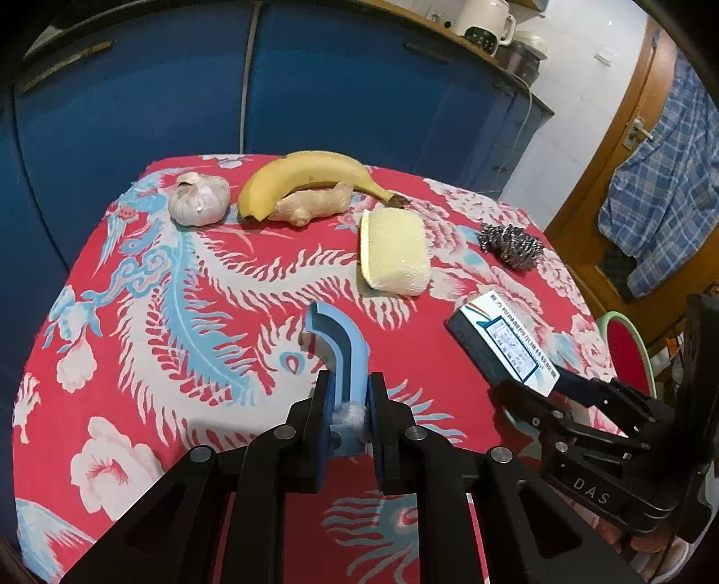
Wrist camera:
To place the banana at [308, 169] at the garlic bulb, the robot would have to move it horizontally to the left in the image.
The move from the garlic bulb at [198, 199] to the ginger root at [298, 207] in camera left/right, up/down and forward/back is 7cm to the right, 0cm down and 3cm forward.
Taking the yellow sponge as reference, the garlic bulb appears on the left side in the photo.
